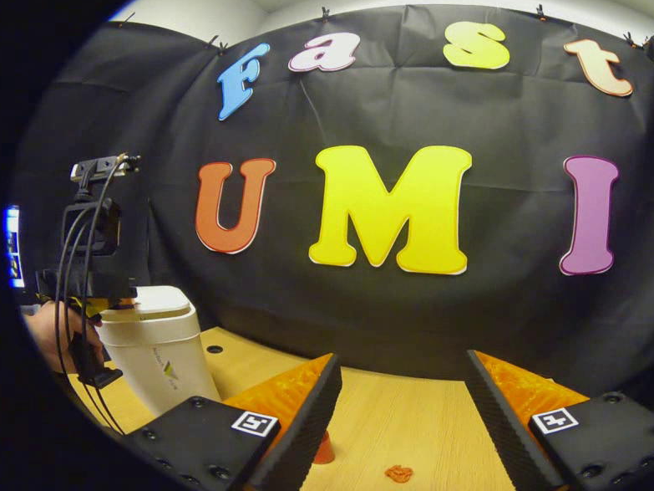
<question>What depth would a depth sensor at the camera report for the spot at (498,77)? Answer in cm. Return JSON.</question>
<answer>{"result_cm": 43.0}</answer>
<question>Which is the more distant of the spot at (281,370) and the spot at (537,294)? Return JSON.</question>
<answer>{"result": "spot at (281,370)"}</answer>
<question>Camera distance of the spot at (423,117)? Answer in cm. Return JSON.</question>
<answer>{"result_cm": 50.0}</answer>
